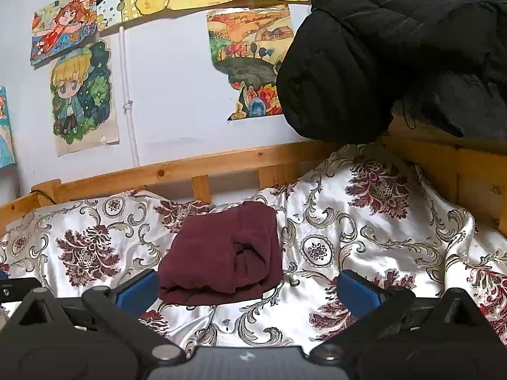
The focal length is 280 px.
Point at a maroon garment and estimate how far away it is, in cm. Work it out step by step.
Pixel: (225, 256)
Opposite edges: (159, 263), (279, 246)
Apparent span = √((279 − 159)² + (263 − 246)²) = 121 px
Physical span ≈ 22.4 cm
Distance from the camera = focal length × physical span / apparent span = 280 × 22.4 / 121 = 51.8 cm
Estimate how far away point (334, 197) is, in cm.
61.7
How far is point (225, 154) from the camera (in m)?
0.76
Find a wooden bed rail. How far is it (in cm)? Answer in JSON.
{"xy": [281, 172], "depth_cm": 79.7}
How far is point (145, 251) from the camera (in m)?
0.57
